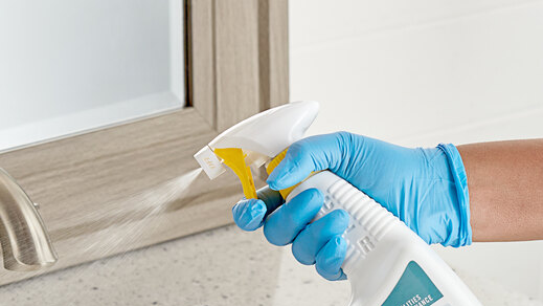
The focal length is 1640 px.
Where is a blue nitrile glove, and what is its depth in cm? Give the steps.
Position in the image: (371, 174)
Endpoints: (233, 210), (466, 184)
Size in the image = √((466 - 233)² + (210 - 184)²) = 234 px
Actual size ≈ 16.1 cm
Distance = focal length × actual size / size in the image = 1640 × 16.1 / 234 = 112.8 cm
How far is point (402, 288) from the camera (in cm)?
99.2
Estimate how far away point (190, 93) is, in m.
1.358
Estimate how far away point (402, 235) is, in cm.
99.8
